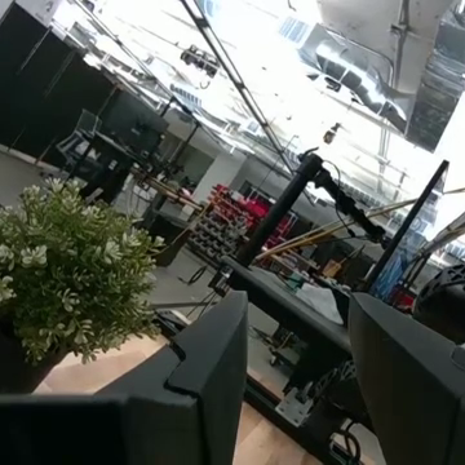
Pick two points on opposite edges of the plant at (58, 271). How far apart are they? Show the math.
Actual size: about 13.6 cm
Endpoints: (18, 338), (98, 205)
Size in pixels = sqrt((98 - 18)^2 + (338 - 205)^2) = 155 px
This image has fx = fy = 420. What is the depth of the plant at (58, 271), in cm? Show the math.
Distance = focal length * actual size / size in pixels = 420 * 13.6 / 155 = 36.9 cm
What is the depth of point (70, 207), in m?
0.383
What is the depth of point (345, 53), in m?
3.433
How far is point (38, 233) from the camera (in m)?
0.351
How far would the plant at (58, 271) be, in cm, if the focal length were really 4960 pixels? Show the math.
Distance = focal length * actual size / size in pixels = 4960 * 13.6 / 155 = 435.2 cm
